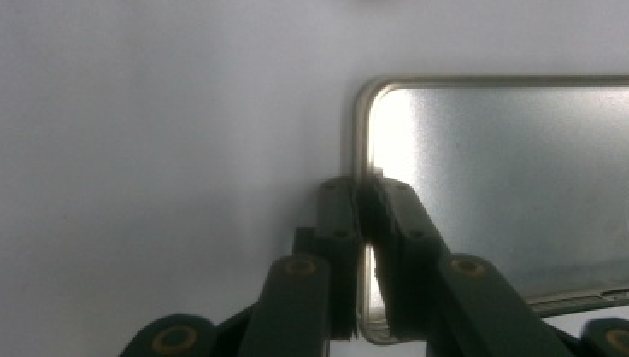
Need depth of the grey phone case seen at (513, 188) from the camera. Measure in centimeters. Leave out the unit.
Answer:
11.9
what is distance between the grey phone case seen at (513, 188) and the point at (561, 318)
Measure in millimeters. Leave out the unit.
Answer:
53
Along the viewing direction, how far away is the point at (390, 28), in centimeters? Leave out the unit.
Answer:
9.7
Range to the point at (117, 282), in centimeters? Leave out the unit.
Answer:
10.3
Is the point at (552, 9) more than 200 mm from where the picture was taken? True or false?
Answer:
false
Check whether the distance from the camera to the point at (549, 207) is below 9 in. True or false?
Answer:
true
